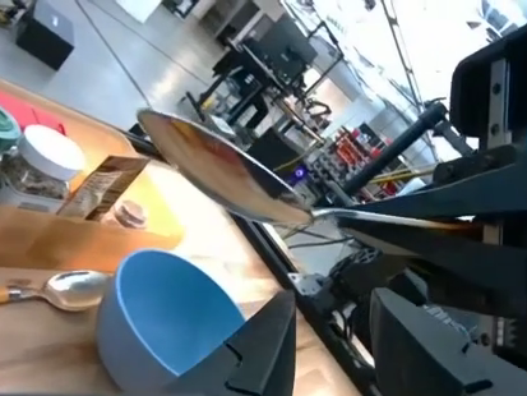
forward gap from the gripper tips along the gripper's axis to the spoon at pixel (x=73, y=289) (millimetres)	210
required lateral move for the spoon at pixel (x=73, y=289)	left
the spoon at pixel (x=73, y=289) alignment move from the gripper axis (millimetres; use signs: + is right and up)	(-198, -106)
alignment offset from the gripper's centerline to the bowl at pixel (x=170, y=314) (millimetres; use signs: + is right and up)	(-134, -155)
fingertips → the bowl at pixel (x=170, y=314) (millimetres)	325
